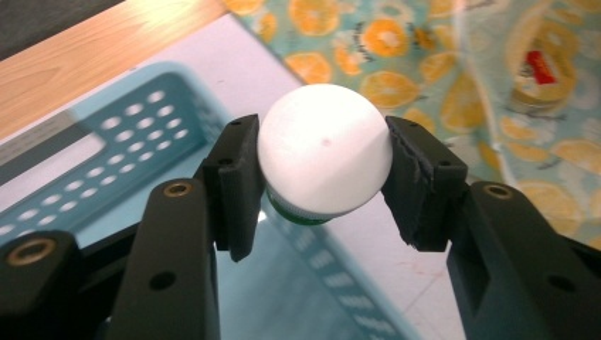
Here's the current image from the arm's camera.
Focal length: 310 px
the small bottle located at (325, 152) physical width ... 0.04 m
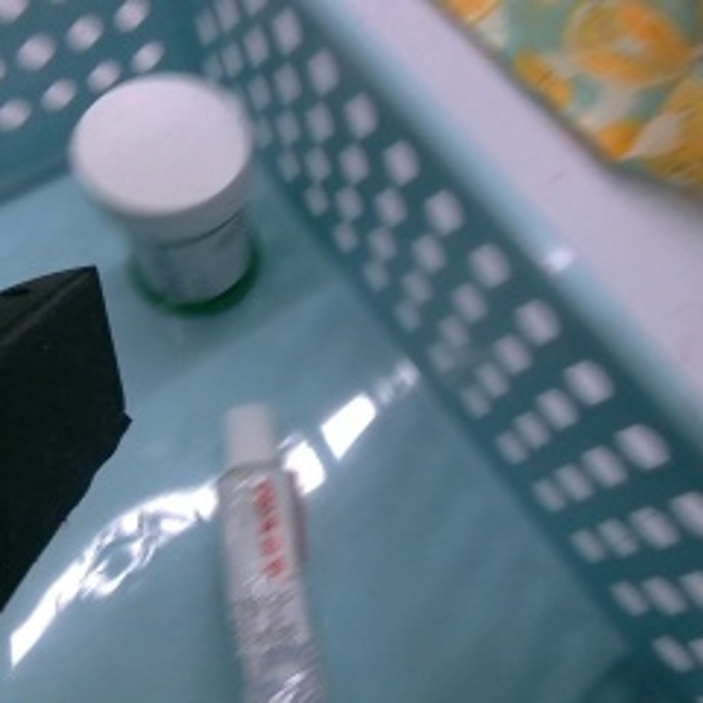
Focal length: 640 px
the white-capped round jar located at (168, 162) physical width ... 0.04 m
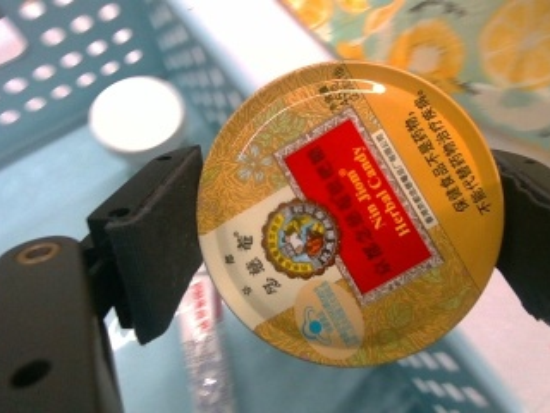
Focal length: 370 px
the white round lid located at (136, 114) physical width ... 0.04 m
